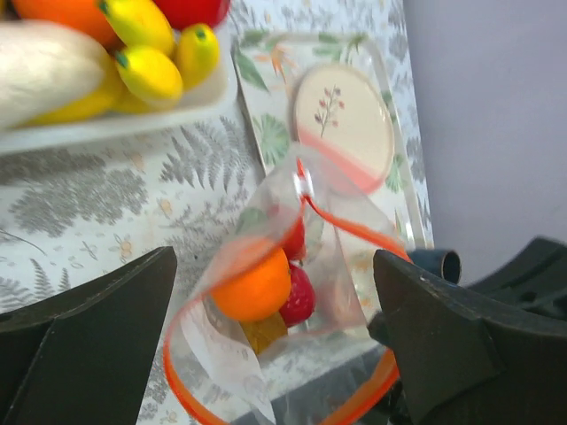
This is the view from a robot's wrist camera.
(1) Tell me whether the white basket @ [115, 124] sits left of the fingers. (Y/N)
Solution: Y
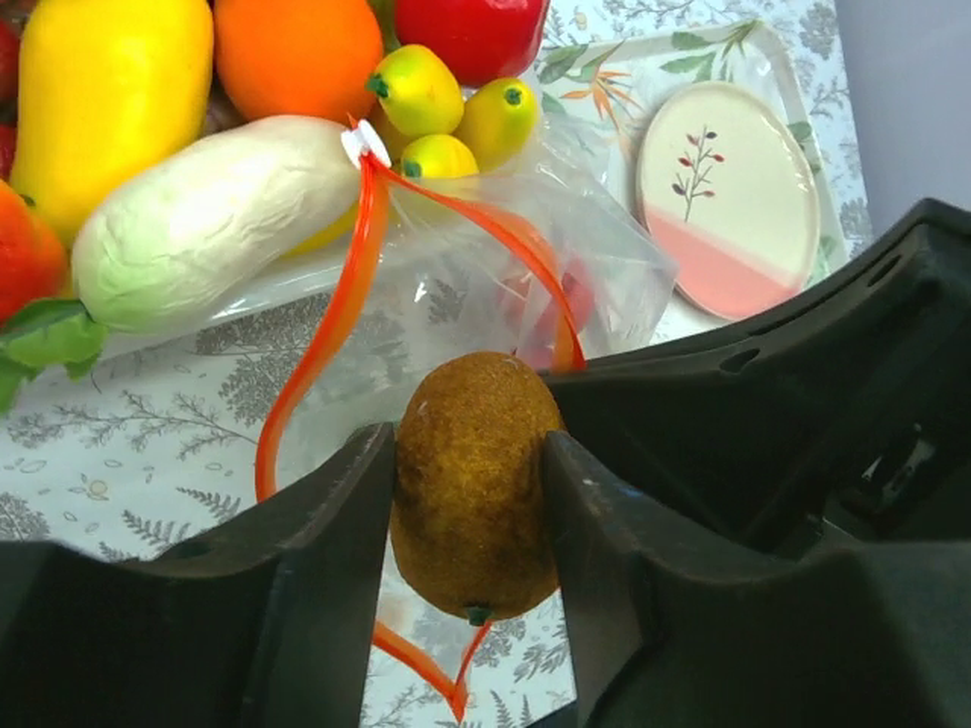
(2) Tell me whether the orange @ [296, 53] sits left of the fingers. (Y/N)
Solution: Y
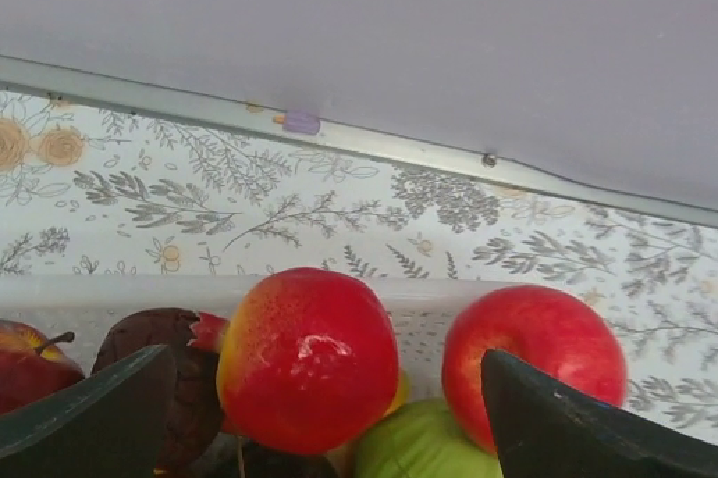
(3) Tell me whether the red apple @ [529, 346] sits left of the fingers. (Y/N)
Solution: N
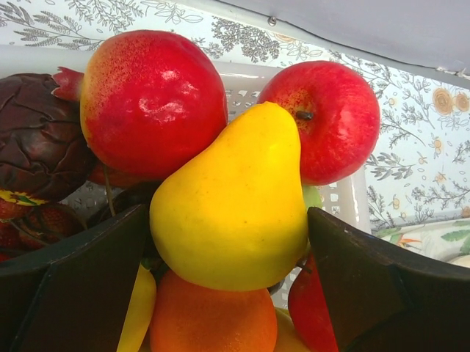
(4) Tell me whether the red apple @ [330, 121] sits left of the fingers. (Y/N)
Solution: N
